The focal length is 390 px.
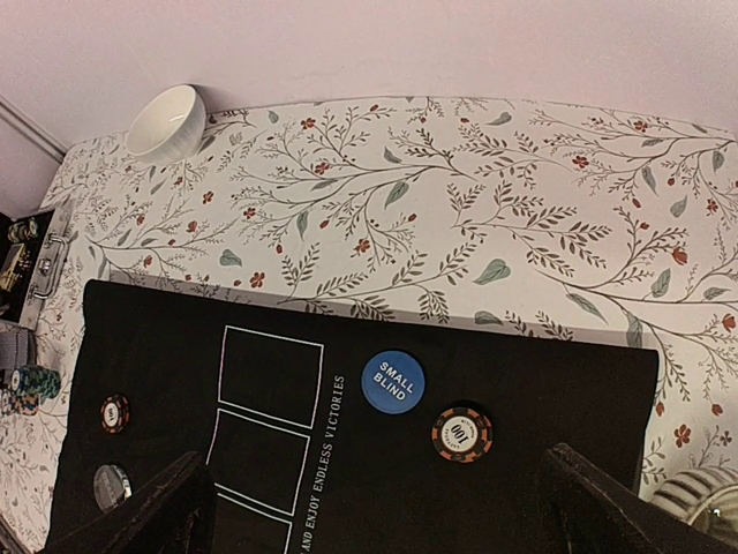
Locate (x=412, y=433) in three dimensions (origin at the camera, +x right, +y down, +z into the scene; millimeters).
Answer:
(30, 118, 276)

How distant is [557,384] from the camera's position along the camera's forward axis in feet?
0.84

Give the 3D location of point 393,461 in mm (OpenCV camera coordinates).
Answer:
(17, 140, 273)

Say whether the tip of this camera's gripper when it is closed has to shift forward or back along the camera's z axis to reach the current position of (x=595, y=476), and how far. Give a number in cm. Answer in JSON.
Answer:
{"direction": "back", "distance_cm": 2.3}

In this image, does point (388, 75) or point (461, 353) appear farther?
point (388, 75)

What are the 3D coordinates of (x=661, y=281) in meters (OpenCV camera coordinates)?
(0.240, 0.005, 0.266)

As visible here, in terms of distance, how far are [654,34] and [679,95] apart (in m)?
0.08

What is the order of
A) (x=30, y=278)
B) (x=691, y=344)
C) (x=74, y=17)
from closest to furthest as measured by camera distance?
(x=691, y=344), (x=74, y=17), (x=30, y=278)

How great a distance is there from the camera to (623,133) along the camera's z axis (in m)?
0.32

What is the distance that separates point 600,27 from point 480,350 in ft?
0.97

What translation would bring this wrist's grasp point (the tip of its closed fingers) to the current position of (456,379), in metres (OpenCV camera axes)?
(0.061, 0.025, 0.185)

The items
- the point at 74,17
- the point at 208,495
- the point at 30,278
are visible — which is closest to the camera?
the point at 208,495

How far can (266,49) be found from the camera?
0.37 meters

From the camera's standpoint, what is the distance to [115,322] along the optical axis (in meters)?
0.38

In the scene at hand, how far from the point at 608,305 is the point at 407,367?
6.60 inches

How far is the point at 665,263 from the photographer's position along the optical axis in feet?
0.88

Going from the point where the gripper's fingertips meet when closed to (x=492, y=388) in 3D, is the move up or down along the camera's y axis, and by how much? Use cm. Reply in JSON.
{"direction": "down", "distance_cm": 3.0}

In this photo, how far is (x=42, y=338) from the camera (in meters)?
0.44

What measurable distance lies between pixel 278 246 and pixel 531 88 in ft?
0.99

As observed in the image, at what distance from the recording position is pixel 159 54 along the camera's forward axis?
0.39m

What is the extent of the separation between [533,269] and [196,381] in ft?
1.03

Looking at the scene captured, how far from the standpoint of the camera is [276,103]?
458 mm

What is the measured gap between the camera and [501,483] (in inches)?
9.67

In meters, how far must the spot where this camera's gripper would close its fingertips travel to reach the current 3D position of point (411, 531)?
0.21

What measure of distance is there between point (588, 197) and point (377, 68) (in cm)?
24.7

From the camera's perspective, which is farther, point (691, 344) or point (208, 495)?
point (691, 344)

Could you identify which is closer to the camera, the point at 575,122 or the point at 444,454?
the point at 444,454
